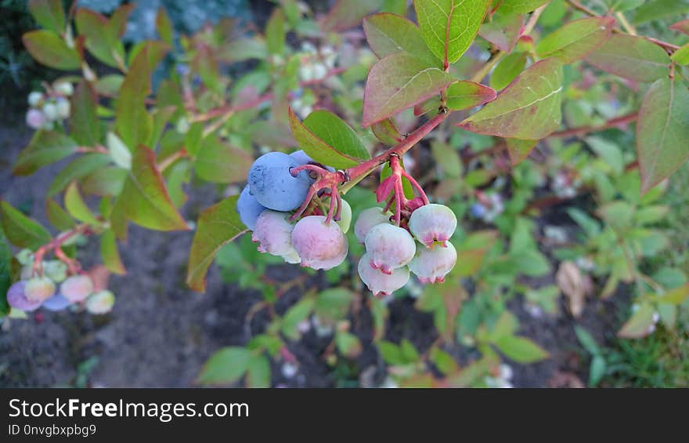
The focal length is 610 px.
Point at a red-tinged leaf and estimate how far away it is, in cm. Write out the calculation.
Position in the image: (524, 105)
Endpoints: (479, 133), (561, 80)
Size in pixels = √((561 − 479)² + (133 − 80)²) = 98 px
Physical size ≈ 2.7 cm
Depth = focal length × physical size / size in pixels = 610 × 2.7 / 98 = 16.8 cm
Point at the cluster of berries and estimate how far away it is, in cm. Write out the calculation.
Position in the image: (332, 238)
Endpoints: (239, 196), (452, 265)
Size in pixels = √((452 − 239)² + (265 − 196)²) = 224 px
Physical size ≈ 5.5 cm
Depth = focal length × physical size / size in pixels = 610 × 5.5 / 224 = 15.0 cm
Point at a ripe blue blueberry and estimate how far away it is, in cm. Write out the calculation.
Position in the image: (278, 182)
Endpoints: (254, 161), (301, 202)
Size in pixels = √((301 − 254)² + (202 − 161)²) = 62 px
Physical size ≈ 1.5 cm
Depth = focal length × physical size / size in pixels = 610 × 1.5 / 62 = 14.8 cm
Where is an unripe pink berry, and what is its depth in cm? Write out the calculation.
Position in the image: (319, 242)
Endpoints: (297, 223), (342, 261)
Size in pixels = √((342 − 297)² + (261 − 223)²) = 59 px
Physical size ≈ 1.4 cm
Depth = focal length × physical size / size in pixels = 610 × 1.4 / 59 = 14.5 cm
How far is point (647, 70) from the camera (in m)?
0.19
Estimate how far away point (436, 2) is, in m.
0.16
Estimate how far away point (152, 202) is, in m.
0.20
